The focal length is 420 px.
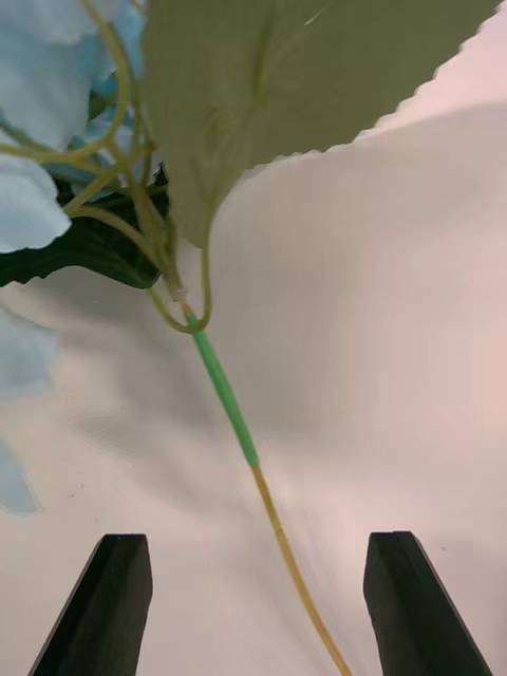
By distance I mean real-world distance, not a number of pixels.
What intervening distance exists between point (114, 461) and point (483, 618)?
136 millimetres

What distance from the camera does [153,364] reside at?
0.488 feet

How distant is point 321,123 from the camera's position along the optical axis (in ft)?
0.42

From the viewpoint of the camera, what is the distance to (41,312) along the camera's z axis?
15.6cm

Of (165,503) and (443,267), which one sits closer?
(443,267)

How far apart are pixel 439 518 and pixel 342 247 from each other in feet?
0.30

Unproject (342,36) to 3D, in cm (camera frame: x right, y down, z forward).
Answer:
(2.9, -9.2, 12.4)

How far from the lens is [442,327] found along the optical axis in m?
0.13

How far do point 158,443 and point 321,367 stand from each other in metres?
0.07

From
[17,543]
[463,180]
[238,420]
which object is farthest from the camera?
[17,543]

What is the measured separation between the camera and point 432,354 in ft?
0.42

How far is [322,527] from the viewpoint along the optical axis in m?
0.14

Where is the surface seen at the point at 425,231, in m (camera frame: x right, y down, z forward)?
(0.054, -0.033, 0.126)

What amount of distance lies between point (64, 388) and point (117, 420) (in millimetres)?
24

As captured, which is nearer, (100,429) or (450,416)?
(450,416)

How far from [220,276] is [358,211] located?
4.9 centimetres

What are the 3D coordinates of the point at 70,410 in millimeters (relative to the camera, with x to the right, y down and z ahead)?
(-68, 27, 158)

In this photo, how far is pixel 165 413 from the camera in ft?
0.49

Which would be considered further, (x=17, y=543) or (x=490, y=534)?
(x=17, y=543)

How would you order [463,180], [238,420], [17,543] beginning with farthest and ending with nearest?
[17,543]
[238,420]
[463,180]

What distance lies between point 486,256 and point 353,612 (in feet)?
0.41

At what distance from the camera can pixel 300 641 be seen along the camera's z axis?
0.15 metres

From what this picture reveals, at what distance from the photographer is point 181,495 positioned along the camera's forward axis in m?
0.15
